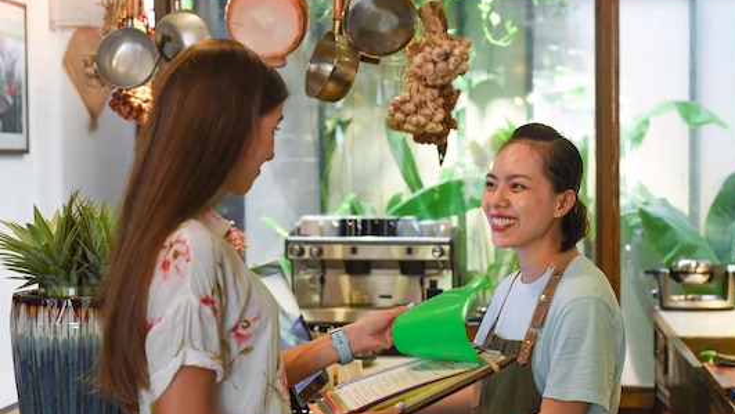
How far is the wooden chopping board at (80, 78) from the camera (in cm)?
472.3
